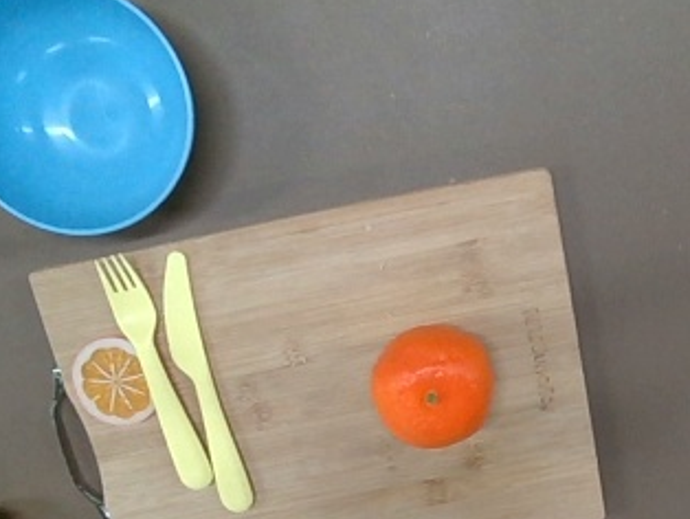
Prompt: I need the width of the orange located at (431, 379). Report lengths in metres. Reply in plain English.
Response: Maybe 0.07 metres.

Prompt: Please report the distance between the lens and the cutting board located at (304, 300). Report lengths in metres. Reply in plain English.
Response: I'd say 0.53 metres.

